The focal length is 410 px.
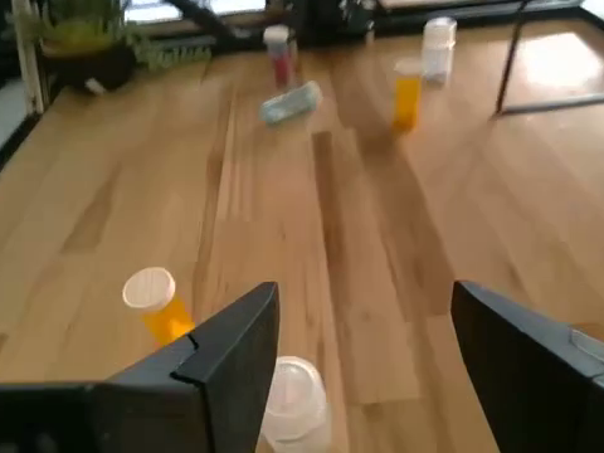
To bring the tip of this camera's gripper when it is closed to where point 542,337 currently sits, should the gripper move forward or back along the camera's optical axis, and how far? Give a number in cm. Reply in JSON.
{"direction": "back", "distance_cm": 4.0}

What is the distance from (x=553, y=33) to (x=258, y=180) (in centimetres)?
46.3

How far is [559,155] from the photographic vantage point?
351mm

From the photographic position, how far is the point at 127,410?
0.136ft

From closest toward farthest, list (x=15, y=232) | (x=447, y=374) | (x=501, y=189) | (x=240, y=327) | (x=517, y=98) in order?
(x=240, y=327), (x=447, y=374), (x=501, y=189), (x=15, y=232), (x=517, y=98)

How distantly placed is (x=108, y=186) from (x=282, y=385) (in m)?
0.292

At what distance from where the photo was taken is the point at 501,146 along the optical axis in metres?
0.369

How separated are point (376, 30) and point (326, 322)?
458 mm

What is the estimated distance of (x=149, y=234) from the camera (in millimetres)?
340

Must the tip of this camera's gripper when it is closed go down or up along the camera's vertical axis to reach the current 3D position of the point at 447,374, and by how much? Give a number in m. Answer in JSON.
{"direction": "down", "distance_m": 0.067}

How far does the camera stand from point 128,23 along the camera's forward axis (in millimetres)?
516

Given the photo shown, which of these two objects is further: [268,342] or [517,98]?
[517,98]

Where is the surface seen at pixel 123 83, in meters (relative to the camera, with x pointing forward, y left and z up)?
(0.535, 0.226, 0.182)

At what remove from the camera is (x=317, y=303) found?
27.3 centimetres

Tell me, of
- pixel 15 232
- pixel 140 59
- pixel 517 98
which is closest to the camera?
pixel 15 232

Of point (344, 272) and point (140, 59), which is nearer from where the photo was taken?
point (344, 272)

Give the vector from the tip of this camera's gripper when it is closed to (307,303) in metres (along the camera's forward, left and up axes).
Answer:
(0.166, 0.015, -0.033)

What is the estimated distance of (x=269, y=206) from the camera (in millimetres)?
347

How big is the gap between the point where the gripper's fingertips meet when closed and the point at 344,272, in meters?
0.182

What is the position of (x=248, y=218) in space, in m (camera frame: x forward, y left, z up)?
(0.340, 0.043, 0.007)

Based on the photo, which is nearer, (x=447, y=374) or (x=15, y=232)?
(x=447, y=374)

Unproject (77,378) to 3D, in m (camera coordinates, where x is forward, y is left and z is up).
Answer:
(0.258, 0.137, -0.093)

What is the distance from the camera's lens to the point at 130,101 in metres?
0.506

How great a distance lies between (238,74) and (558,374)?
529mm

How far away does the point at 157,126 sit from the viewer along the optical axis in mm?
458

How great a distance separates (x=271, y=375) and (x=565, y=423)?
60 mm

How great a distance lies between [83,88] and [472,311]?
1.840ft
